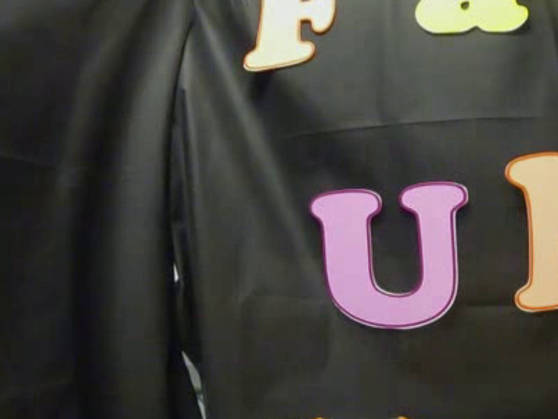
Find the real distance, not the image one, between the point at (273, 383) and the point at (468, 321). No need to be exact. 0.41 meters
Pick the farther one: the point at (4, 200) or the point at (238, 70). The point at (238, 70)
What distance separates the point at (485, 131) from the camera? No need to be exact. 0.69 meters
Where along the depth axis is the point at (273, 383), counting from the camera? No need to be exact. 0.83 meters
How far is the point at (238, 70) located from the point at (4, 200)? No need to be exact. 0.64 meters
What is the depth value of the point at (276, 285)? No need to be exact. 0.85 meters
